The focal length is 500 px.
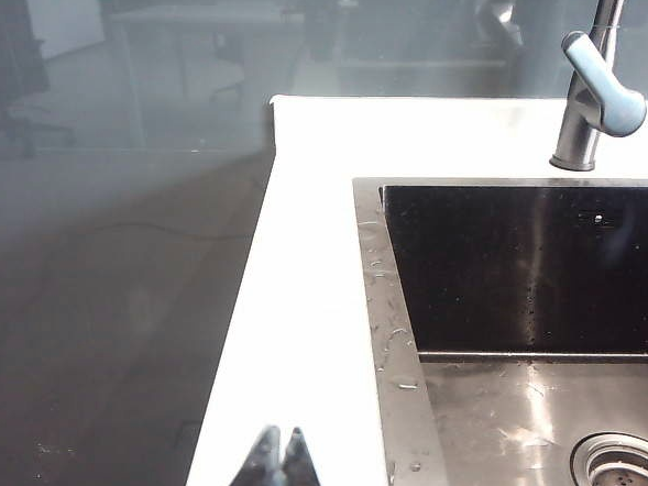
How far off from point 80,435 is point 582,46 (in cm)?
90.3

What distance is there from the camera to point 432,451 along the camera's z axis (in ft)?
0.660

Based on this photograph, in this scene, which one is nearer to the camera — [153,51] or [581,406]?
[581,406]

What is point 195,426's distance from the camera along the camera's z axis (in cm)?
84.1

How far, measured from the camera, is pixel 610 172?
1.763 feet

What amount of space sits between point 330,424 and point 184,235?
507 mm

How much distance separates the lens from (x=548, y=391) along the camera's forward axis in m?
0.524

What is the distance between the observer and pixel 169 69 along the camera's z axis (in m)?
0.586

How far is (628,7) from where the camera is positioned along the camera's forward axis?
0.552 m

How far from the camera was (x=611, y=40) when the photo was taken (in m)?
0.482

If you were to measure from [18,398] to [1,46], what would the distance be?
0.540m

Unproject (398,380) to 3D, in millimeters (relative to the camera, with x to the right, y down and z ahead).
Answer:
(36, 66, 239)

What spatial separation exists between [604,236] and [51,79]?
63.6 centimetres

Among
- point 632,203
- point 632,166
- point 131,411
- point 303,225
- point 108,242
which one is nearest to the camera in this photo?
point 303,225

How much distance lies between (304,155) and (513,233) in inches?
9.95

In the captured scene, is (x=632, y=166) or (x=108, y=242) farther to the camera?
(x=108, y=242)

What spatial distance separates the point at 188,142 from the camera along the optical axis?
2.045 ft

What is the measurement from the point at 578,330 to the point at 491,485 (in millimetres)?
220

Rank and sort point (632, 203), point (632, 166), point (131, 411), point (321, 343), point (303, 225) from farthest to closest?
point (131, 411) → point (632, 166) → point (632, 203) → point (303, 225) → point (321, 343)

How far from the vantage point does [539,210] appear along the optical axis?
0.493 m

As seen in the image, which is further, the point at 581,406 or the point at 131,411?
the point at 131,411

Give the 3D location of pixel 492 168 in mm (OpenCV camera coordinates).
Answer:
(186, -82, 551)

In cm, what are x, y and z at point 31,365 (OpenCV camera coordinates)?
(-44.8, 18.8, 77.7)
